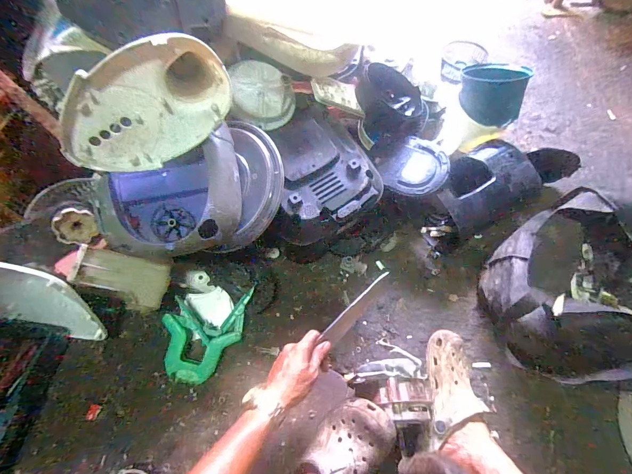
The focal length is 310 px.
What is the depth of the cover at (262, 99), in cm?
63.1
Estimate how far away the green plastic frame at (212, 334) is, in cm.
64.4
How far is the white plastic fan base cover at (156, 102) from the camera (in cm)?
47.1
